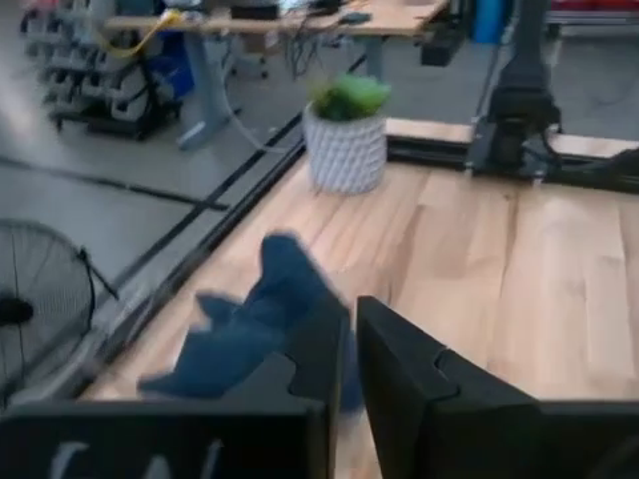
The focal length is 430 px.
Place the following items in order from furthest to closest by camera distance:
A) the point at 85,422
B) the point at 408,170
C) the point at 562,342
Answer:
the point at 408,170, the point at 562,342, the point at 85,422

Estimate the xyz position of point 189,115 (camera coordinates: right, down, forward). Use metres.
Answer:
(-1.021, -0.977, 3.366)

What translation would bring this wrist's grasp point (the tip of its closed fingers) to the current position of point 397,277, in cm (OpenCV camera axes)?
(9.3, 2.9, 45.4)

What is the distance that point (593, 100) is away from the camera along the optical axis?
2.970 meters

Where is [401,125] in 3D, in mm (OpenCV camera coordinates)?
(167, -233, 889)

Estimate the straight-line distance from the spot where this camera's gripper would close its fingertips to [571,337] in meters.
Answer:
0.459

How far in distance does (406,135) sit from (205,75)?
2.650 m

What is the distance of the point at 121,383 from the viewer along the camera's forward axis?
0.465m

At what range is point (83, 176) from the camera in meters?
2.758

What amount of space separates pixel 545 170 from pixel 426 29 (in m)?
1.442

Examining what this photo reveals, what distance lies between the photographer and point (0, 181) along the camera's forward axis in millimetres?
2771

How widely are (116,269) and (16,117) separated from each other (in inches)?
103.97

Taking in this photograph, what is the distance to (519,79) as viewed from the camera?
64.5 centimetres

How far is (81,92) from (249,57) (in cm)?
155.8

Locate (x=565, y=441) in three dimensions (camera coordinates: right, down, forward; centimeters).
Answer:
(2.0, 1.7, 3.6)

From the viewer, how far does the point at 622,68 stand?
3.384 meters

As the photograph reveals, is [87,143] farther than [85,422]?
Yes

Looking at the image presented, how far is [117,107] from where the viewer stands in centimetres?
295.7

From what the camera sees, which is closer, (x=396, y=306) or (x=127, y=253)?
(x=396, y=306)

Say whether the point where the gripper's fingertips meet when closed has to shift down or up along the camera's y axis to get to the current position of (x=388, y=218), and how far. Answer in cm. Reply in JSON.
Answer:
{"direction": "up", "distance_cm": 5.2}

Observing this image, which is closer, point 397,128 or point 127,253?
point 397,128

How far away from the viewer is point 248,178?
8.558 ft

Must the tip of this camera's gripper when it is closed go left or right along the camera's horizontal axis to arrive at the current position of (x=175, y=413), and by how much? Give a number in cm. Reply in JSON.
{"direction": "left", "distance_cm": 1.9}

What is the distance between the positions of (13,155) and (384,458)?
150.75 inches

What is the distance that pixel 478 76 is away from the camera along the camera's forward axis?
131.01 inches

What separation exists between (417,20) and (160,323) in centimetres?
184.5

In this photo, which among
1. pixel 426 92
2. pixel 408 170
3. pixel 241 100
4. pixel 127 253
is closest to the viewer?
pixel 408 170
